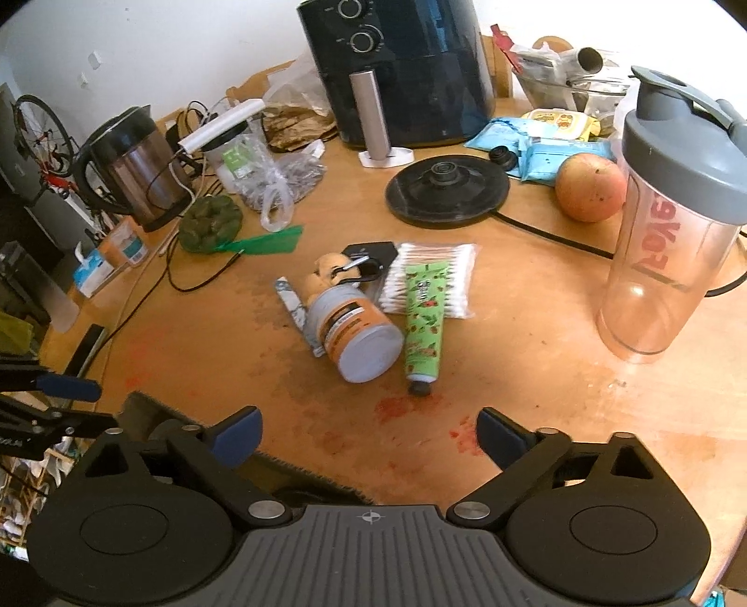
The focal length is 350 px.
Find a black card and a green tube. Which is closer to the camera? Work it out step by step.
Black card: pixel (370, 252), depth ≈ 32.2 cm
Green tube: pixel (422, 327), depth ≈ 24.6 cm
Depths: 24.6 < 32.2
Answer: green tube
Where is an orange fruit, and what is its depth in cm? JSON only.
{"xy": [590, 186], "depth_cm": 26.0}
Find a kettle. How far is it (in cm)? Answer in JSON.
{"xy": [136, 168], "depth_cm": 43.1}
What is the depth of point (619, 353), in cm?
20.8
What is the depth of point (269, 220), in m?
0.412
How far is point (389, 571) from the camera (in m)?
0.043
